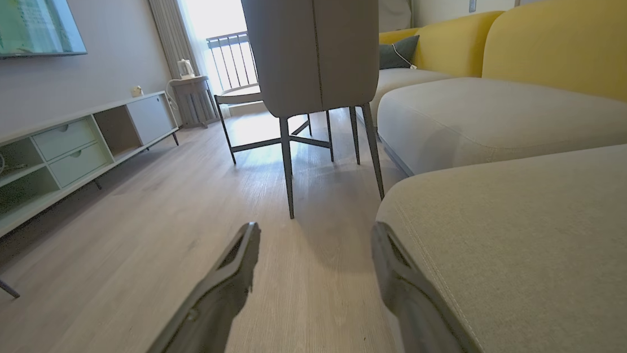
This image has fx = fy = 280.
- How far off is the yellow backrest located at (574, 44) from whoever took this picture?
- 1.08 m
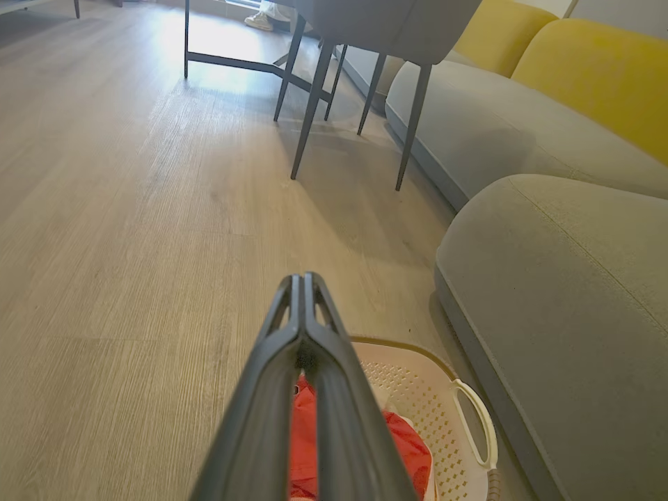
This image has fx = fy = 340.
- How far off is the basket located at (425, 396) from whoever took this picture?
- 0.53 m
